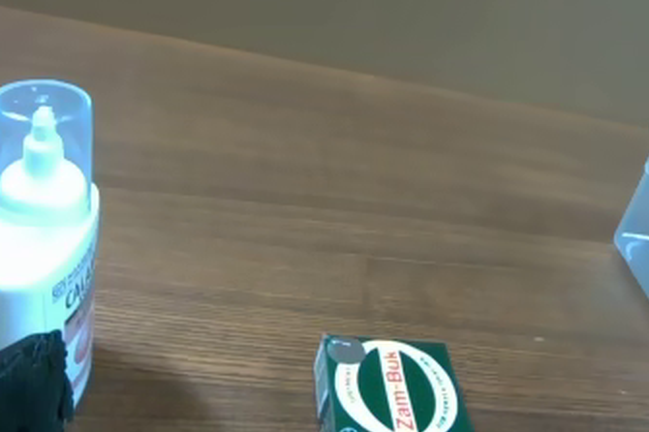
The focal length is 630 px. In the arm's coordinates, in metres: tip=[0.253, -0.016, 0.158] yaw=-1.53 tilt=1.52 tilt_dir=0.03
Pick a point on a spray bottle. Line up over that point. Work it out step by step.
Spray bottle: pixel (39, 248)
Spot straight below the gripper: below the image
Error right in the image: about -0.089 m
Error up in the image: about 0.088 m
Image right, in the arm's axes = (cos(yaw), sin(yaw)) = (cos(-1.53), sin(-1.53)) = (0.041, -0.999)
Image up, in the arm's axes = (-sin(yaw), cos(yaw)) = (0.999, 0.041)
Move = error right * image right + error up * image up = -0.089 * (0.041, -0.999) + 0.088 * (0.999, 0.041) = (0.084, 0.093) m
Target = tip + move = (0.253, -0.016) + (0.084, 0.093) = (0.337, 0.077) m
Distance to move = sqrt(0.084^2 + 0.093^2) = 0.125 m
Lined up before the move (within 0.02 m)? 0.125 >= 0.02, so no
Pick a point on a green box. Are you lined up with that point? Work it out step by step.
Green box: pixel (398, 411)
Spot straight below the gripper: below the image
Error right in the image: about 0.045 m
Error up in the image: about 0.107 m
Image right, in the arm's axes = (cos(yaw), sin(yaw)) = (cos(-1.53), sin(-1.53)) = (0.041, -0.999)
Image up, in the arm's axes = (-sin(yaw), cos(yaw)) = (0.999, 0.041)
Move = error right * image right + error up * image up = 0.045 * (0.041, -0.999) + 0.107 * (0.999, 0.041) = (0.109, -0.041) m
Target = tip + move = (0.253, -0.016) + (0.109, -0.041) = (0.362, -0.057) m
Distance to move = sqrt(0.109^2 + (-0.041)^2) = 0.116 m
Lined up (within 0.02 m)? 0.116 >= 0.02, so no
